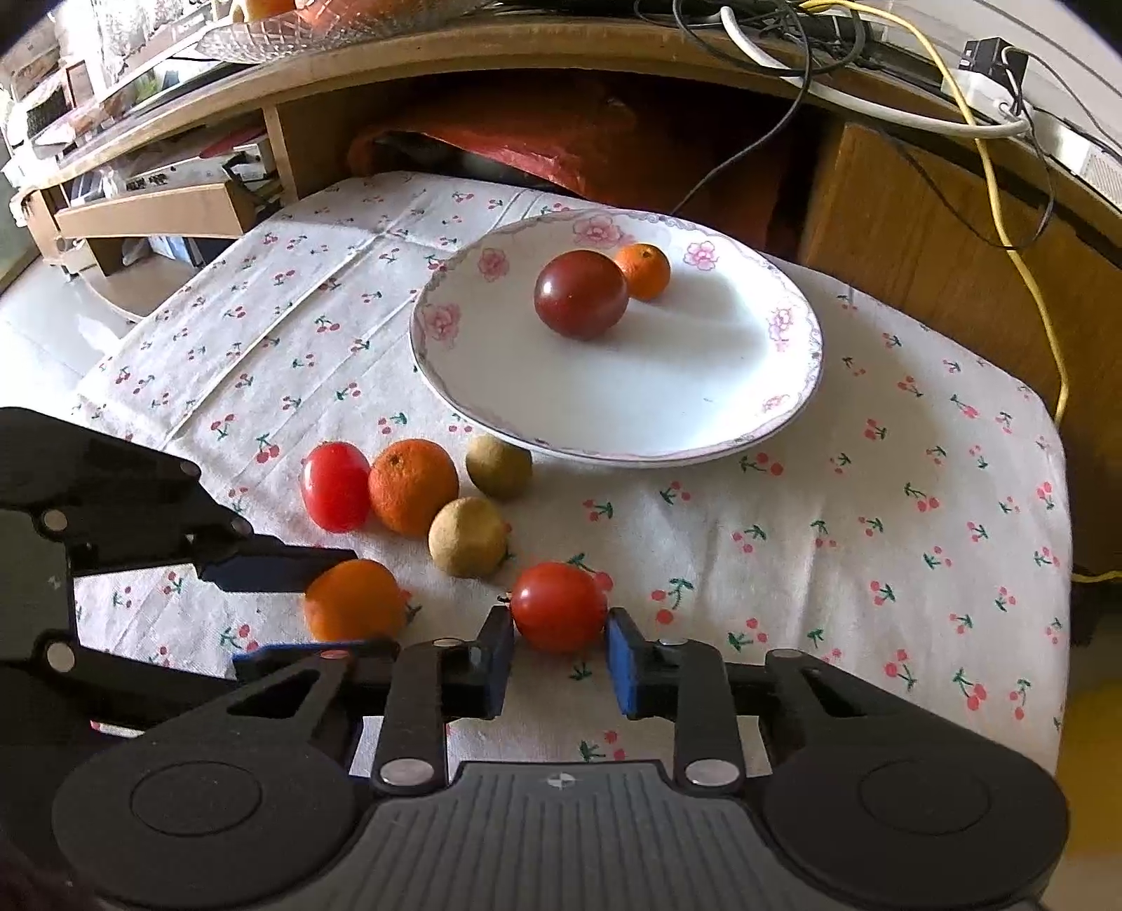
Query: Answer true or false: the orange seen at (x=414, y=478) is to the left of the mandarin seen at (x=644, y=263).
Result: True.
Query: If this shot were printed on clear film and looked at from the back, would the mandarin seen at (x=644, y=263) appear on the right or left of the orange seen at (x=414, y=478)?
Result: Left.
